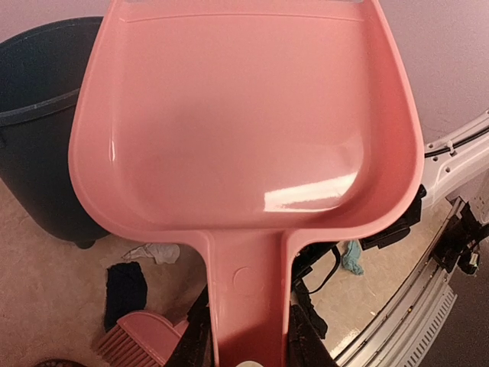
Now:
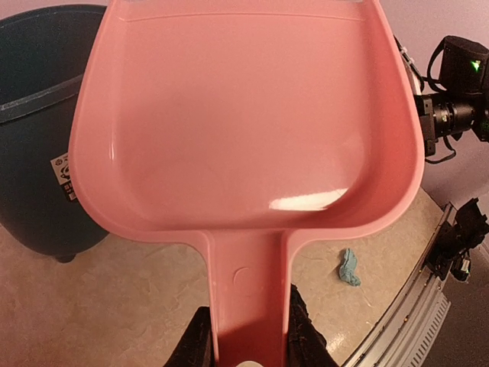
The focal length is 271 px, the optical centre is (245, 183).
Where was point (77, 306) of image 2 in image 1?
[95, 288]
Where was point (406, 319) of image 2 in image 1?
[410, 310]
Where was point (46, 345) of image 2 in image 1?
[64, 323]
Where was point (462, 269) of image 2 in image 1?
[470, 263]
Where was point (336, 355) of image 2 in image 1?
[337, 340]
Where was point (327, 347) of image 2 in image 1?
[329, 332]
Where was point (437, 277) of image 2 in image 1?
[443, 270]
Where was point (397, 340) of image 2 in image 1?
[400, 329]
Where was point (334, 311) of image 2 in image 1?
[336, 298]
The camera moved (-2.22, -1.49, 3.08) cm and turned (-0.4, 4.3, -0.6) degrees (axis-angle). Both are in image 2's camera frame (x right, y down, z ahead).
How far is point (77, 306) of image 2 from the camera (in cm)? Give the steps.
Match in image 1: (95, 288)
Lens distortion: too large to triangulate
Estimated depth: about 28.2 cm
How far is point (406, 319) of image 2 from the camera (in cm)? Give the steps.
Match in image 1: (410, 310)
Lens distortion: too large to triangulate
Estimated depth: about 38.3 cm
